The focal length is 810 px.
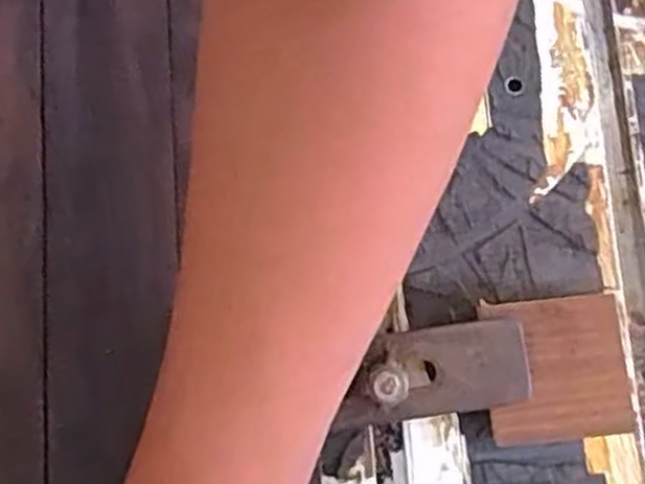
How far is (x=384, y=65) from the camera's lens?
0.171 metres

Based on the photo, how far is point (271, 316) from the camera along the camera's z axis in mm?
208

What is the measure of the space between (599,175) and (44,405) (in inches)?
8.84

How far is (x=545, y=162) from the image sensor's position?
316mm

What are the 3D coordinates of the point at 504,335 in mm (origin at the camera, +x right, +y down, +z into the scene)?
(64, 32, 289)

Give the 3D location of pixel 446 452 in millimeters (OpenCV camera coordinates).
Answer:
(46, 77, 309)

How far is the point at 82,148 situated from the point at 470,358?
0.163 metres

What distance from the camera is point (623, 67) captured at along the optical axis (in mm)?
320

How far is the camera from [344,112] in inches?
6.98

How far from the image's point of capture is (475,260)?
1.029 ft

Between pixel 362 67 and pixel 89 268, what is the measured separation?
168 mm

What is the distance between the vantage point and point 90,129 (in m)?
0.308

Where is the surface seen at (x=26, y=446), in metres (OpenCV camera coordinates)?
(-0.104, 0.071, 0.299)

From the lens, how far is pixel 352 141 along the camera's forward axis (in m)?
0.182

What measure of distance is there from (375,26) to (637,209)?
0.192m

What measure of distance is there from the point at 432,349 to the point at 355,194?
0.383 ft

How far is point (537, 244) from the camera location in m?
0.313

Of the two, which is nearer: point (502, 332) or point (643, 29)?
point (502, 332)

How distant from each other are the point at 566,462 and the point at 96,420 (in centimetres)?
17.1
